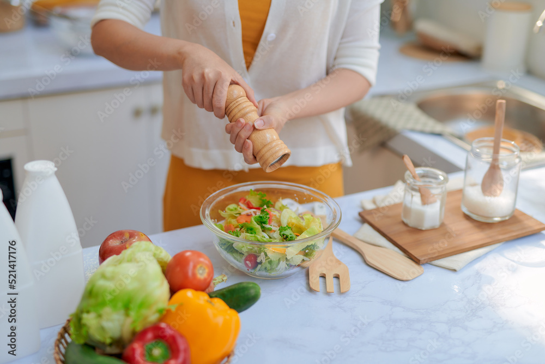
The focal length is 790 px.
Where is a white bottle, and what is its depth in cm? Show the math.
Position in the image: (49, 242)
Edge pixels: (36, 160), (62, 322)
Size in the image = √((62 − 36)² + (322 − 160)²) = 164 px
True size ≈ 23.0 cm
Distance = focal length × true size / size in the image = 790 × 23.0 / 164 = 110.8 cm
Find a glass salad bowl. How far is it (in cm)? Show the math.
Position in the image: (279, 210)
Edge pixels: (203, 222), (335, 227)
Size in the image = √((335 − 203)² + (227 − 222)²) = 132 px
True size ≈ 21.3 cm
Distance = focal length × true size / size in the image = 790 × 21.3 / 132 = 127.5 cm
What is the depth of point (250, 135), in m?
1.265
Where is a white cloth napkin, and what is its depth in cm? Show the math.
Position in the image: (384, 242)
Edge pixels: (361, 205), (483, 254)
Size in the image = √((483 − 361)² + (254 − 205)²) = 131 px
True size ≈ 23.0 cm
Distance = focal length × true size / size in the image = 790 × 23.0 / 131 = 138.7 cm
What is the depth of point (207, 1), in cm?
142.7
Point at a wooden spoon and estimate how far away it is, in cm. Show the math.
Position in the image: (494, 168)
Edge pixels: (490, 195), (501, 100)
Size in the image = √((501 − 490)² + (195 − 100)²) = 96 px
True size ≈ 17.0 cm
Distance = focal length × true size / size in the image = 790 × 17.0 / 96 = 139.9 cm
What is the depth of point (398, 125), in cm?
198.3
